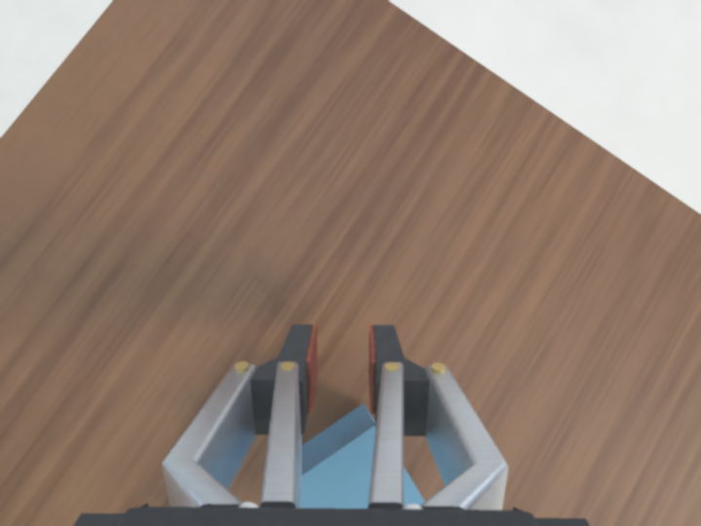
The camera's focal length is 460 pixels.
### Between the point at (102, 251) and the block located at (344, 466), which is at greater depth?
The point at (102, 251)

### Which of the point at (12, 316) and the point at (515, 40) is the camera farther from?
The point at (515, 40)

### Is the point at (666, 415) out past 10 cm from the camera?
Yes

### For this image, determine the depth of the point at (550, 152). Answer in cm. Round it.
24 cm

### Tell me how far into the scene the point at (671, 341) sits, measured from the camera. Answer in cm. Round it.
23 cm

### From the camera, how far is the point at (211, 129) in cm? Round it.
22 cm

